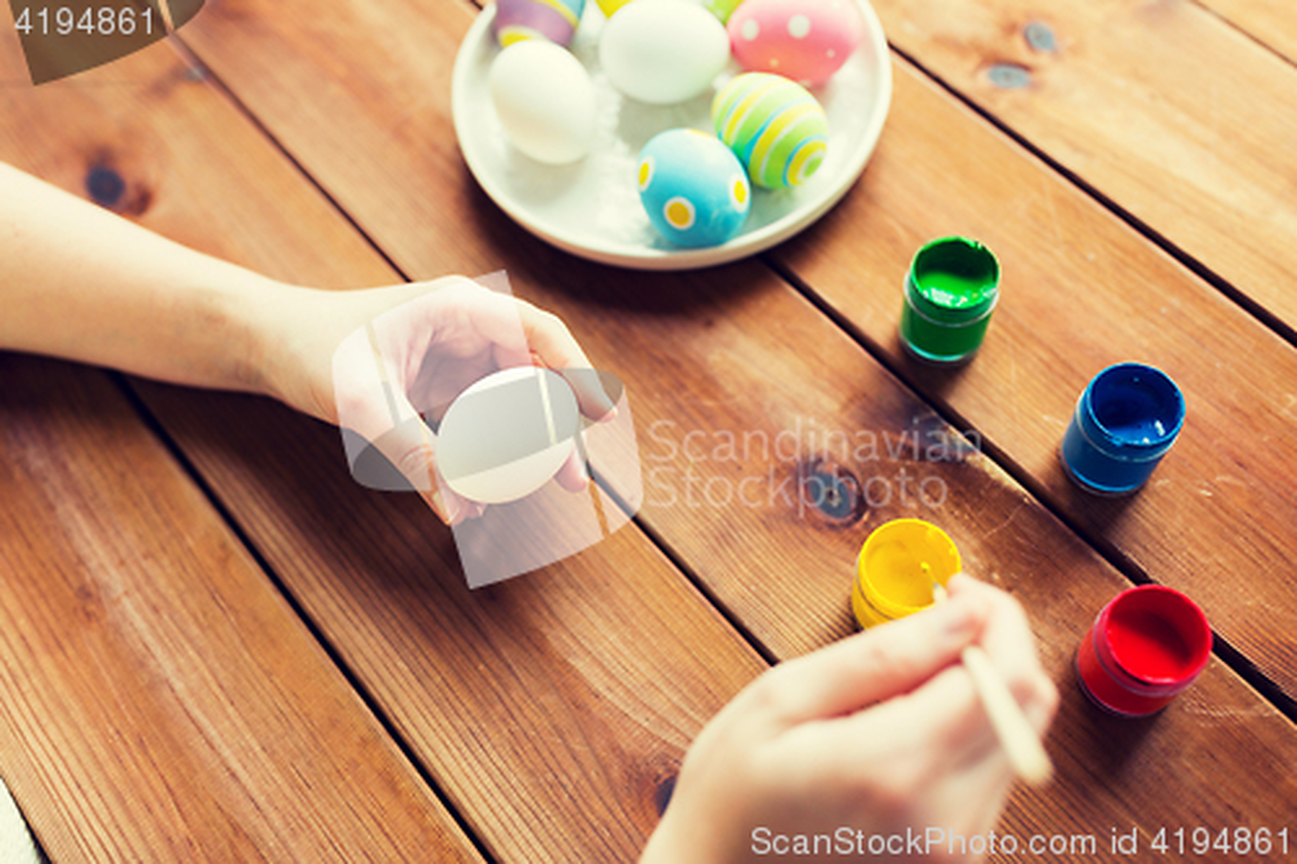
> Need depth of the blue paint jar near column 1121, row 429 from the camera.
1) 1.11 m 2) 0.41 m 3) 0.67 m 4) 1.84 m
2) 0.41 m
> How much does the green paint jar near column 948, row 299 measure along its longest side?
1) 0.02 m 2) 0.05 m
2) 0.05 m
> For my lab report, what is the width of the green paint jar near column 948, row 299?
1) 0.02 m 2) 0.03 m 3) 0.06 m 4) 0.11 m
2) 0.03 m
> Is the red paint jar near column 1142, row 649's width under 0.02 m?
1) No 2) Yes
1) No
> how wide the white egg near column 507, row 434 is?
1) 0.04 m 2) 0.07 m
1) 0.04 m
